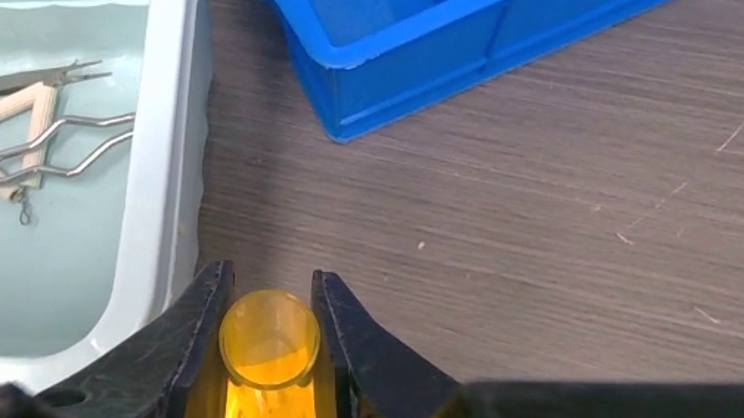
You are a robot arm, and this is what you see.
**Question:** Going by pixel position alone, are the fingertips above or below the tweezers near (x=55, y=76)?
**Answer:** Below.

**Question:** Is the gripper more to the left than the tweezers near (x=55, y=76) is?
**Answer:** No.

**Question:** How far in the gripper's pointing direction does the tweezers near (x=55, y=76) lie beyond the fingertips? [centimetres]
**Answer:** 19.8 centimetres.

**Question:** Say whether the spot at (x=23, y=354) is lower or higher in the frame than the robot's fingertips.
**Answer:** Lower.

